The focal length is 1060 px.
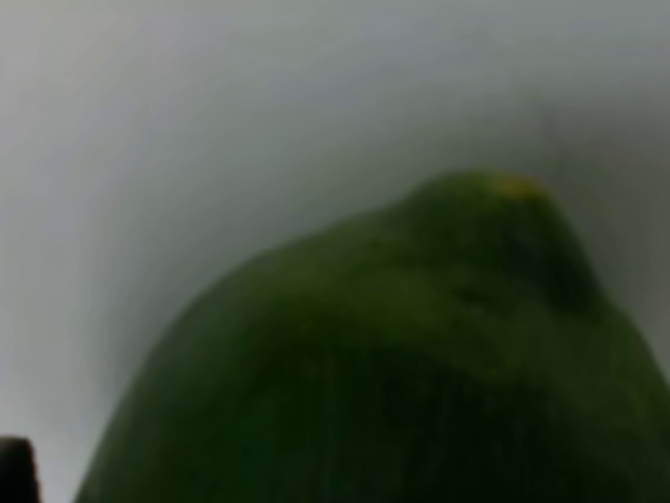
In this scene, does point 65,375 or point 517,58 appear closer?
point 517,58

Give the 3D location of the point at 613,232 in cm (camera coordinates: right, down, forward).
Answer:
(3.7, -0.2, 13.7)

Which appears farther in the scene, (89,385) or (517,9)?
(89,385)

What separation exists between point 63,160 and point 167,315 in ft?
0.083

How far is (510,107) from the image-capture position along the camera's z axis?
0.133m

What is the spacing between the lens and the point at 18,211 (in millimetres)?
146

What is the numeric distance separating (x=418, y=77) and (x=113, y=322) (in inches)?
2.15

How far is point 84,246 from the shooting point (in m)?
0.147

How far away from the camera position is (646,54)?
0.129 m

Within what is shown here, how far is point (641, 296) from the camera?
0.140 m

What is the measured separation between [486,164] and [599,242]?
0.060ft

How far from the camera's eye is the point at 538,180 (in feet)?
0.445

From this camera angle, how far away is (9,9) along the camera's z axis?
13.7 centimetres

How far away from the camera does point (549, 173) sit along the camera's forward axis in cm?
13.5

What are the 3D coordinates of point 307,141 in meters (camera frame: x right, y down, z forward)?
(-0.004, -0.014, 0.138)

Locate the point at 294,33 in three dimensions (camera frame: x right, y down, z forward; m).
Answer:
(-0.005, -0.028, 0.134)

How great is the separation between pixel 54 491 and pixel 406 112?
77 millimetres

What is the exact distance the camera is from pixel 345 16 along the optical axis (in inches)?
5.21

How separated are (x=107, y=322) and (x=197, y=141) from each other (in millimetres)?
30
